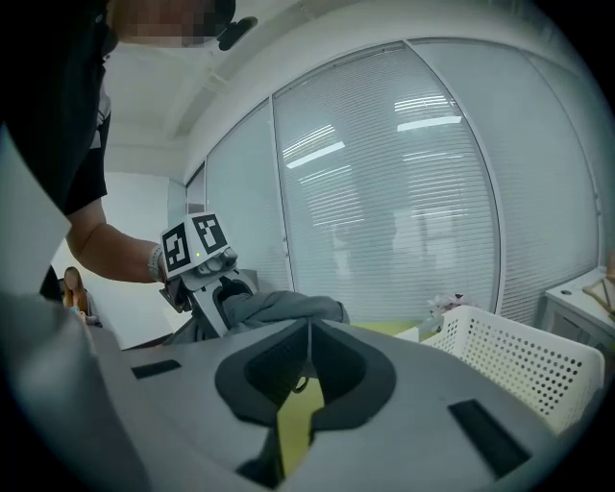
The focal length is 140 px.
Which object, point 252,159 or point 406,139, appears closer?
point 406,139

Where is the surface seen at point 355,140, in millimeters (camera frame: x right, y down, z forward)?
(234, -539, 629)

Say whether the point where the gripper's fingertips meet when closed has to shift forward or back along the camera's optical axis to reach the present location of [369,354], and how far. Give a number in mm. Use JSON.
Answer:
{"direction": "back", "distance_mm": 50}

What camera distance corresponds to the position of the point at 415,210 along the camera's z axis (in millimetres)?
545

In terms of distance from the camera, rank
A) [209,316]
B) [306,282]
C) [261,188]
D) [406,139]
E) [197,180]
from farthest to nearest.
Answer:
[197,180] → [261,188] → [306,282] → [406,139] → [209,316]

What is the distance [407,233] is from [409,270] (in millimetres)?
169

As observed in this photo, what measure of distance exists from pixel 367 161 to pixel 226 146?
1.350 metres

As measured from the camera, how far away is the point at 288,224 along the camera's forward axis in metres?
0.860

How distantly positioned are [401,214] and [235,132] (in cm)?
153.0

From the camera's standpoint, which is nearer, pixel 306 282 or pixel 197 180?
pixel 306 282

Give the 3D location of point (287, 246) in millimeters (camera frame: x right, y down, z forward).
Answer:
(-128, 1, 866)

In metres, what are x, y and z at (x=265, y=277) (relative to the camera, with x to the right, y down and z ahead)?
(-0.304, 0.216, 0.985)

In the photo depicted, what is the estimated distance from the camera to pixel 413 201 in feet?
1.783

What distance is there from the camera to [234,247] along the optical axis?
1138mm

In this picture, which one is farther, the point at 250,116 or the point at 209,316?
the point at 250,116

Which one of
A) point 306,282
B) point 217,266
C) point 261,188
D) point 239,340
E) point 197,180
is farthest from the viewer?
point 197,180

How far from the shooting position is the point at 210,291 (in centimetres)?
16.5

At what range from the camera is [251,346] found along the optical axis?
0.204ft

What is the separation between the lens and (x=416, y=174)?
521 millimetres

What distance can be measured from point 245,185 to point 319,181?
62.5cm

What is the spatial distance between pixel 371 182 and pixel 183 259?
72.8cm

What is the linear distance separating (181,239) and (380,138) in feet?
2.739

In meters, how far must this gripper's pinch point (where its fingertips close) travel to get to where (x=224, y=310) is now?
0.130

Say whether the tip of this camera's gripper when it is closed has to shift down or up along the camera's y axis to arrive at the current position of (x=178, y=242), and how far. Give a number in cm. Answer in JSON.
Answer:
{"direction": "up", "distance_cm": 5.8}

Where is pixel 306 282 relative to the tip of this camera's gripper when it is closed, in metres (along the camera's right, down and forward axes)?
(-0.011, 0.156, 0.732)

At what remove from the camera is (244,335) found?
0.072 meters

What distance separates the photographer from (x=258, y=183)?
3.138 feet
